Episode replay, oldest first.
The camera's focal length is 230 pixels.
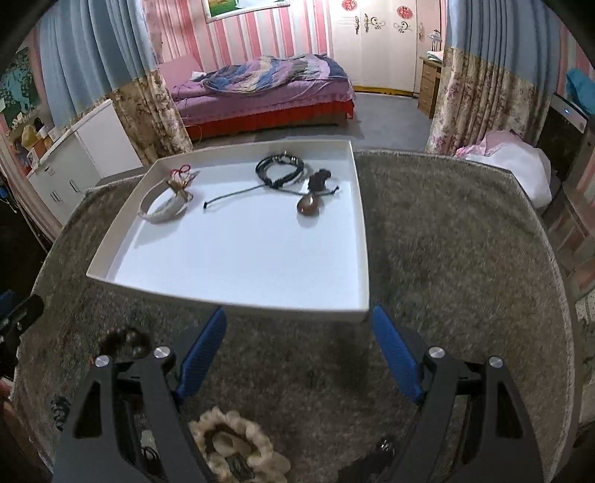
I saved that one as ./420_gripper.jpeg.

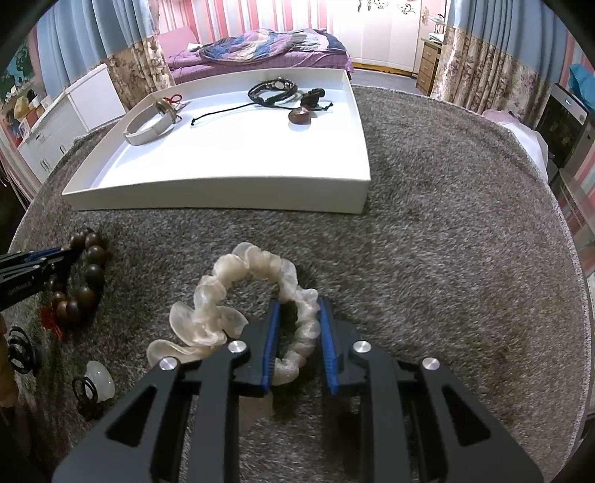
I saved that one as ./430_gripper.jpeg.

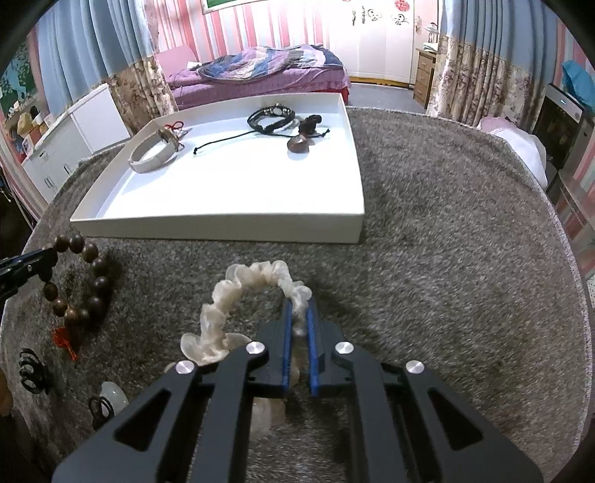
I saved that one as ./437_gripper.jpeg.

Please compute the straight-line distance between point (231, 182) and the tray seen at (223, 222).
8.0 cm
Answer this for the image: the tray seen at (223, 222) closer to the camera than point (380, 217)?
yes
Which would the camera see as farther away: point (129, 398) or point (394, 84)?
point (394, 84)
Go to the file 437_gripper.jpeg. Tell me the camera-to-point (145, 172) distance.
26.1 cm
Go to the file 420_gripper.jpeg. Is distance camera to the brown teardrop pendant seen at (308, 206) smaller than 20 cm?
no
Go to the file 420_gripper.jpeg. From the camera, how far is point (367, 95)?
263.6 cm
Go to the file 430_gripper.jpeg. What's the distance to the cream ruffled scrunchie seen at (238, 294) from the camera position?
13.4 cm
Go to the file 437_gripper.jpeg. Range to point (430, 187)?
20.4 cm
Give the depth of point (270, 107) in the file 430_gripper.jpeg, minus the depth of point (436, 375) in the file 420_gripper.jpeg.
19.1 cm
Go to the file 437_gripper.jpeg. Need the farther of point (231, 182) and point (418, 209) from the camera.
point (231, 182)
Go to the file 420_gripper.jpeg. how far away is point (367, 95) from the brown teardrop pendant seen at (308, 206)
329.9 cm
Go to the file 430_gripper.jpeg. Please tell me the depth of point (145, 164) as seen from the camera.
21.1 cm
